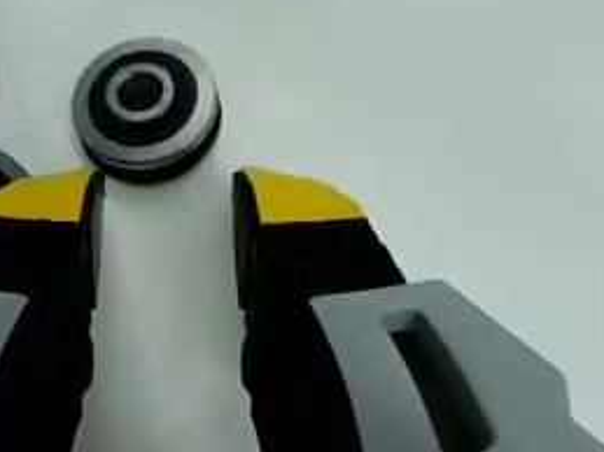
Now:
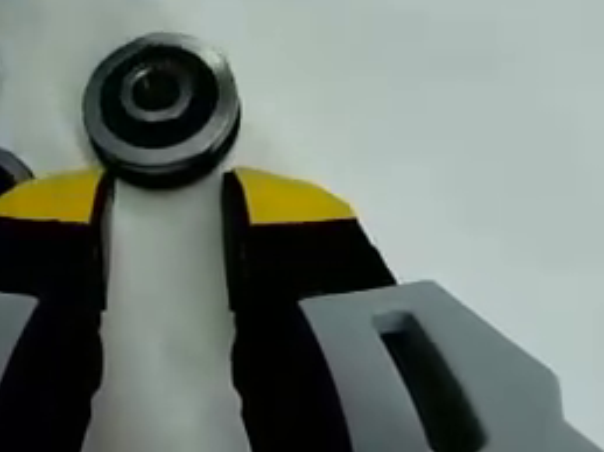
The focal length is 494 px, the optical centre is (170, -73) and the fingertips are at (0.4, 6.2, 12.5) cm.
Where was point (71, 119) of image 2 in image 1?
[62, 121]
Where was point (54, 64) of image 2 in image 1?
[46, 67]
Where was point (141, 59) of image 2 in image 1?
[125, 62]
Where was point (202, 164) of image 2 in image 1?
[185, 160]
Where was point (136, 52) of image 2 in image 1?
[121, 55]
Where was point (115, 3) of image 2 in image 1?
[104, 5]
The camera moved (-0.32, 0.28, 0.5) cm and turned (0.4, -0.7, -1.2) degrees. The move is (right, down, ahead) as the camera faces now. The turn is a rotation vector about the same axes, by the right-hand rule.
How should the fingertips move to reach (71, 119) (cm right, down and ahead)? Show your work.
Same point in image 1: (62, 121)
Lens distortion: too large to triangulate
Depth by eye ≈ 14.3 cm
Right of the camera ≈ -3.1 cm
Down from the camera ≈ 6.0 cm
From the fingertips = (right, down, depth) - fingertips = (-3.1, 6.0, 14.3) - (0.4, 6.2, 12.5) = (-3.5, -0.2, 1.8) cm
If I closed now, would that point be between the fingertips? no
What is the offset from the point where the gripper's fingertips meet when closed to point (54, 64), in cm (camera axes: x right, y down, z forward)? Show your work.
Same point in image 1: (46, 67)
Lens distortion: small
Without the rotation = (46, 67) rotated by (-0.4, 0.7, 1.2) degrees = (49, 68)
Shift in x = 49 - 54 = -5 px, too small to triangulate
Depth by eye ≈ 16.0 cm
Right of the camera ≈ -3.9 cm
Down from the camera ≈ 4.6 cm
From the fingertips = (right, down, depth) - fingertips = (-3.9, 4.6, 16.0) - (0.4, 6.2, 12.5) = (-4.3, -1.6, 3.5) cm
If I closed now, would that point be between the fingertips? no
